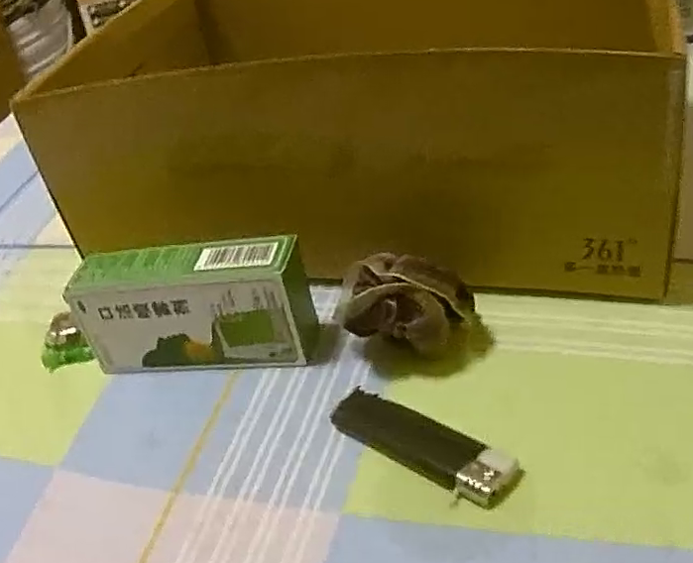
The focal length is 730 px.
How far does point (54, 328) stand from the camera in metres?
0.39

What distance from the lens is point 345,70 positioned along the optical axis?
0.31 meters

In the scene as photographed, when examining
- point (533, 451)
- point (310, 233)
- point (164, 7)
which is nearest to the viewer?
point (533, 451)

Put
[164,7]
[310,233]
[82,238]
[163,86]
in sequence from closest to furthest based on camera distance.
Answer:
[163,86]
[310,233]
[82,238]
[164,7]

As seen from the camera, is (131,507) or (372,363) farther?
(372,363)

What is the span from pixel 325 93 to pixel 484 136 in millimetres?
70

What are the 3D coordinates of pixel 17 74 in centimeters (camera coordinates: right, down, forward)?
(-72.6, -47.9, 148.7)

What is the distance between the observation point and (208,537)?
28.3 centimetres

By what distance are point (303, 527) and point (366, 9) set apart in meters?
0.37

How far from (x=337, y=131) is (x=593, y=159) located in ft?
0.37

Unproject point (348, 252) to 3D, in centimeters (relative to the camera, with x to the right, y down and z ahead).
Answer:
(0.1, -1.5, 37.7)

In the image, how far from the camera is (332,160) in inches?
13.39

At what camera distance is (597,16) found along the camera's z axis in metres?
0.45

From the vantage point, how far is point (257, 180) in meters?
0.36

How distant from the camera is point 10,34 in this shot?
1.46 metres

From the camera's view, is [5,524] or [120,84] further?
[120,84]

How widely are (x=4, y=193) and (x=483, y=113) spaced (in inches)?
17.63

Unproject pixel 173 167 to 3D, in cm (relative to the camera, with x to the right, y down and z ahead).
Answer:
(-8.8, -6.0, 36.9)

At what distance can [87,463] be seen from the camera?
1.078 ft

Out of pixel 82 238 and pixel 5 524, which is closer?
pixel 5 524

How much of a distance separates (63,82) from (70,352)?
0.16 metres

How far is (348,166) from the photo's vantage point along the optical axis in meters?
0.34

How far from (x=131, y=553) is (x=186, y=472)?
0.04 metres
